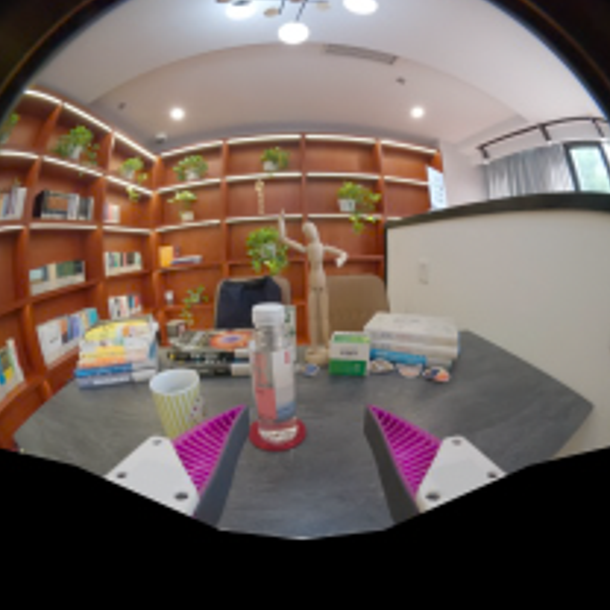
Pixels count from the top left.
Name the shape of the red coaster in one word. Round
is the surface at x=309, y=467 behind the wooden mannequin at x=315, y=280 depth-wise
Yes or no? No.
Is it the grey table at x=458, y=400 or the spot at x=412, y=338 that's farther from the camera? spot at x=412, y=338
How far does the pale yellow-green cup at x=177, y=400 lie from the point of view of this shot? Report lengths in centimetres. 29.4
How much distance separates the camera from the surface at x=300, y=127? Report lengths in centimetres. 221.1
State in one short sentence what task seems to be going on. An open gripper seems to be reaching towards the bottle, perhaps to pick it up.
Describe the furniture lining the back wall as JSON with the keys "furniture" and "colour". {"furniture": "bookshelves", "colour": "reddish brown"}
